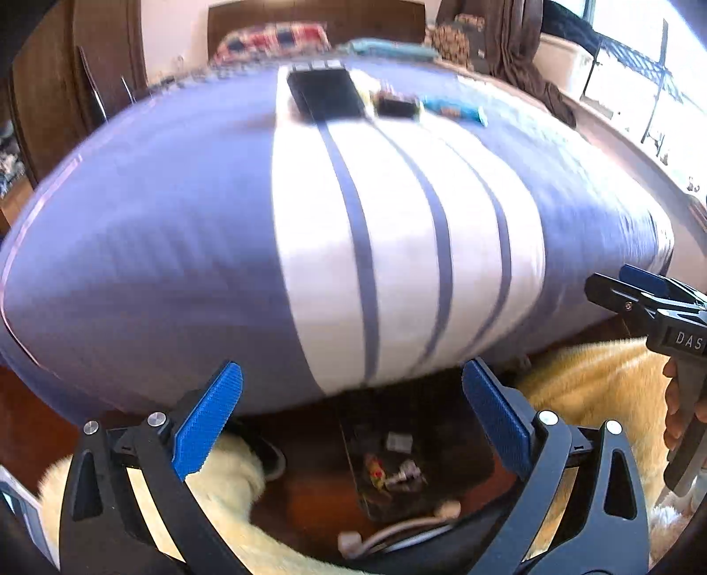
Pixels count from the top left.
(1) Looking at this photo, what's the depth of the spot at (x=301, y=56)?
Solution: Around 0.987 m.
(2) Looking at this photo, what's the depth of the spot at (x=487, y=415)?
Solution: Around 0.080 m.
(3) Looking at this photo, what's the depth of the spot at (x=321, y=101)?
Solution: Around 0.232 m.
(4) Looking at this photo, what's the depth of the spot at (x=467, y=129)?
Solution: Around 0.260 m.
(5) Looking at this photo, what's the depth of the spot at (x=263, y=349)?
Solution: Around 0.170 m.
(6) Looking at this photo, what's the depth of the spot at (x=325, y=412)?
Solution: Around 0.529 m.
